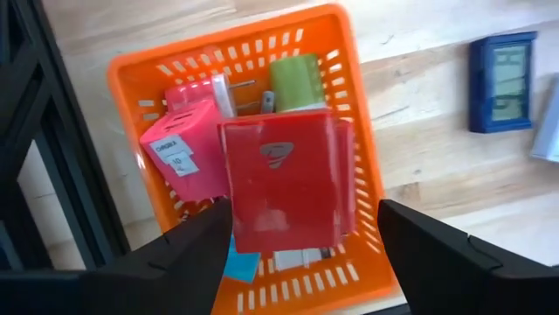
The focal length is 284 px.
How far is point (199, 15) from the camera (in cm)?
16.9
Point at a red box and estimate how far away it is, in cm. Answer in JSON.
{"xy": [284, 179], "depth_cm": 10.9}
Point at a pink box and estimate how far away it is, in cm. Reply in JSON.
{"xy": [179, 152], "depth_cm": 12.3}
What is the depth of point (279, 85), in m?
0.155
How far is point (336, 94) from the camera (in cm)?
15.0
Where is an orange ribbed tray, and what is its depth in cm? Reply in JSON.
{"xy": [361, 122], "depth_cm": 13.2}
